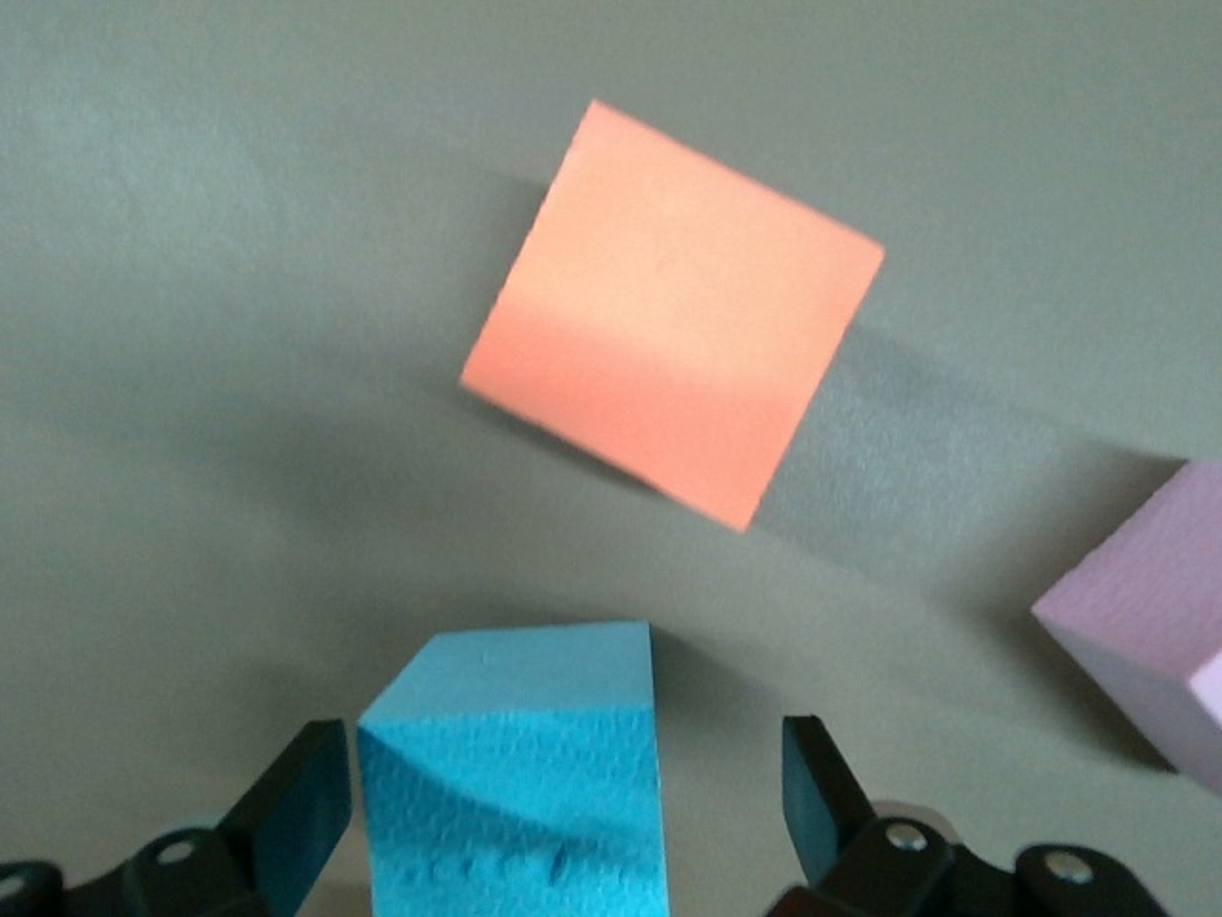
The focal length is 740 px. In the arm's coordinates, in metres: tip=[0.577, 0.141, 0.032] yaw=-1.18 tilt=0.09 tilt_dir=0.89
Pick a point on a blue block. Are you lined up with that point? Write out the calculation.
Blue block: at (506, 749)
Spot straight below the gripper: (567, 730)
Error right in the image ≈ -0.007 m
Error up in the image ≈ 0.009 m (as if seen from straight overhead; perspective puts the point's pixel below the landing spot)
Image right, in the arm's axes = (cos(yaw), sin(yaw)) = (cos(-1.18), sin(-1.18)) = (0.381, -0.925)
Image up, in the arm's axes = (-sin(yaw), cos(yaw)) = (0.925, 0.381)
Move = error right · image right + error up · image up = -0.007 · (0.381, -0.925) + 0.009 · (0.925, 0.381) = (0.006, 0.010) m
Target = tip + move = (0.577, 0.141) + (0.006, 0.010) = (0.583, 0.151) m
Length of the move = √(0.006² + 0.010²) = 0.012 m
Lined up (within 0.02 m)? 0.012 < 0.02, so yes
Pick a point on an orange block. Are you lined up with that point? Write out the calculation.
Orange block: at (676, 304)
Spot straight below the gripper: (567, 730)
Error right in the image ≈ 0.024 m
Error up in the image ≈ 0.090 m
Image right, in the arm's axes = (cos(yaw), sin(yaw)) = (cos(-1.18), sin(-1.18)) = (0.381, -0.925)
Image up, in the arm's axes = (-sin(yaw), cos(yaw)) = (0.925, 0.381)
Move = error right · image right + error up · image up = 0.024 · (0.381, -0.925) + 0.090 · (0.925, 0.381) = (0.092, 0.012) m
Target = tip + move = (0.577, 0.141) + (0.092, 0.012) = (0.669, 0.153) m
Length of the move = √(0.092² + 0.012²) = 0.093 m
Lined up (within 0.02 m)? 0.093 ≥ 0.02, so no
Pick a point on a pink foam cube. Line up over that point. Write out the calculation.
Pink foam cube: at (1135, 612)
Spot straight below the gripper: (567, 730)
Error right in the image ≈ 0.128 m
Error up in the image ≈ 0.024 m
Image right, in the arm's axes = (cos(yaw), sin(yaw)) = (cos(-1.18), sin(-1.18)) = (0.381, -0.925)
Image up, in the arm's axes = (-sin(yaw), cos(yaw)) = (0.925, 0.381)
Move = error right · image right + error up · image up = 0.128 · (0.381, -0.925) + 0.024 · (0.925, 0.381) = (0.071, -0.109) m
Target = tip + move = (0.577, 0.141) + (0.071, -0.109) = (0.648, 0.032) m
Length of the move = √(0.071² + (-0.109)²) = 0.130 m
Lined up before moving (within 0.02 m)? 0.130 ≥ 0.02, so no
